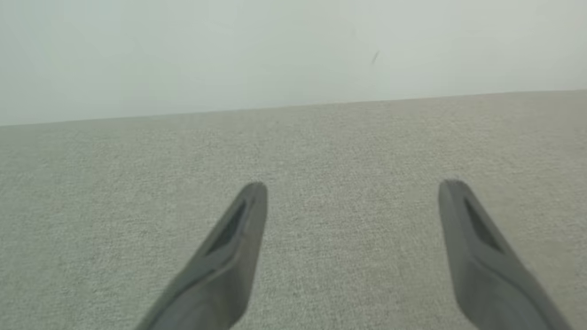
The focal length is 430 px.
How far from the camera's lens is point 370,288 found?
8.29 inches

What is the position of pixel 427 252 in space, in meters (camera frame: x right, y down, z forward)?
(0.074, 0.048, 0.228)

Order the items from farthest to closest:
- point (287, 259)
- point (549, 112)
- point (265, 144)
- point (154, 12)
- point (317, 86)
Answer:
point (317, 86) > point (154, 12) > point (549, 112) > point (265, 144) > point (287, 259)

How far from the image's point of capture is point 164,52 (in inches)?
21.35

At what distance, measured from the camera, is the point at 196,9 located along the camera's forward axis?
1.719 ft

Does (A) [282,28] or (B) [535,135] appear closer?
(B) [535,135]

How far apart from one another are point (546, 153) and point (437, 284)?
0.18 m

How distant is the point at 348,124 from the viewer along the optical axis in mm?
374

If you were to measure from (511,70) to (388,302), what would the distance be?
1.789 feet

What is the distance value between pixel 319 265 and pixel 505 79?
53.9 centimetres

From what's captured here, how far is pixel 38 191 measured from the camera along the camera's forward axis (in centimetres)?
29.4

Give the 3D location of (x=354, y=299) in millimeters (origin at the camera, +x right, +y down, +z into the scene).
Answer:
(29, 66, 205)

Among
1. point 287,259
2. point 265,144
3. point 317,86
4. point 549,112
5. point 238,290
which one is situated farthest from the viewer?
point 317,86

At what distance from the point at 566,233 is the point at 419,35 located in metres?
0.40

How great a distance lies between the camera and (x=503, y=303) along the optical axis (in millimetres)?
71

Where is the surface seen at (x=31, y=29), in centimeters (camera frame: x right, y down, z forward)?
(-28.9, -15.0, 51.1)

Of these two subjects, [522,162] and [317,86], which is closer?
[522,162]

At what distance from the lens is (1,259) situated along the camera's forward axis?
0.780ft

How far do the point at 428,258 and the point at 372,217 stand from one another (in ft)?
0.14

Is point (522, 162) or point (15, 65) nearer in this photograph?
point (522, 162)

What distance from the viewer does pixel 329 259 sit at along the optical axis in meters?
0.23

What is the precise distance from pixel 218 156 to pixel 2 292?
153mm

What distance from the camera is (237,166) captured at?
1.020ft
